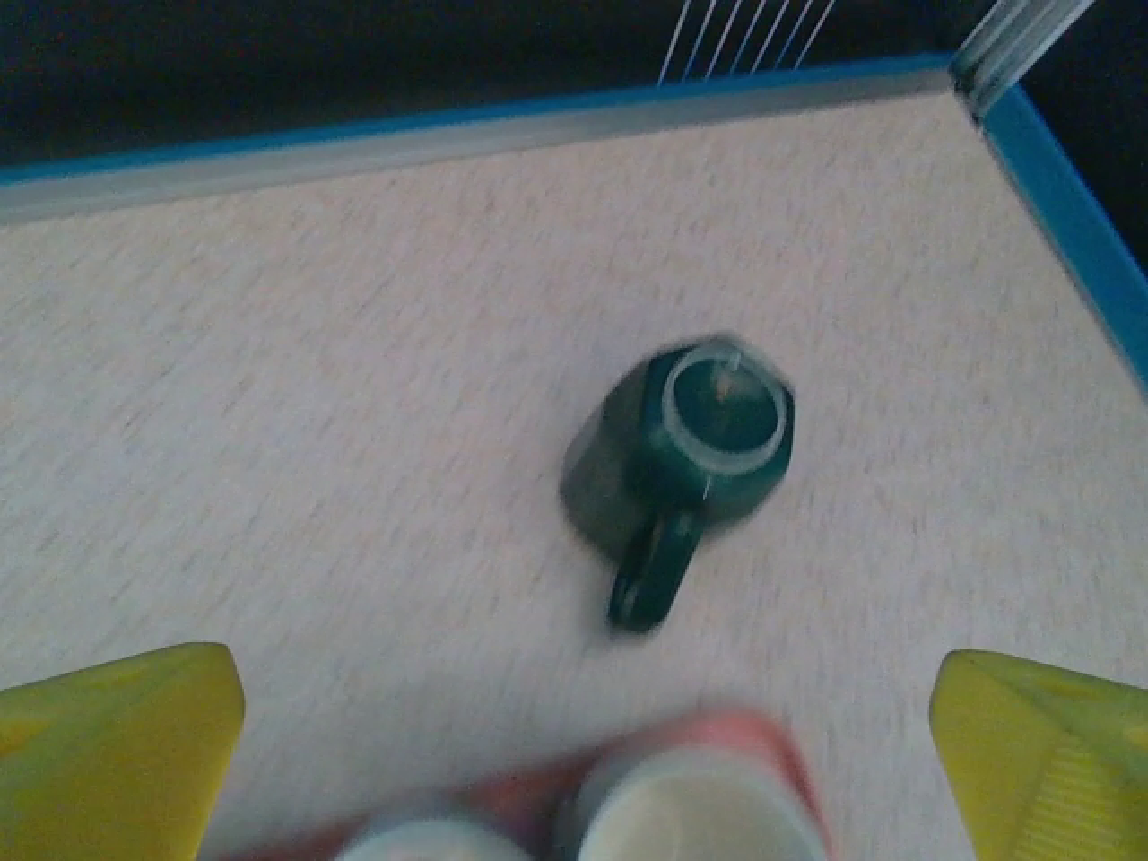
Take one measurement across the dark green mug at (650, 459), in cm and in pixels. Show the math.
True span ≈ 6.4 cm
Endpoints: (596, 414), (725, 523)
Apparent span = √((725 − 596)² + (523 − 414)²) = 169 px
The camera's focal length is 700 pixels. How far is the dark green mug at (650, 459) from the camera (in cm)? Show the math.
Depth = focal length × true span / apparent span = 700 × 6.4 / 169 = 26.5 cm
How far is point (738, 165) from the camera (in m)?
0.44
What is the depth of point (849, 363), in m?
0.41
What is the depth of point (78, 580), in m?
0.29
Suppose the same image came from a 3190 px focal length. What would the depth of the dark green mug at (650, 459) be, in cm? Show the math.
Depth = focal length × true span / apparent span = 3190 × 6.4 / 169 = 120.8 cm
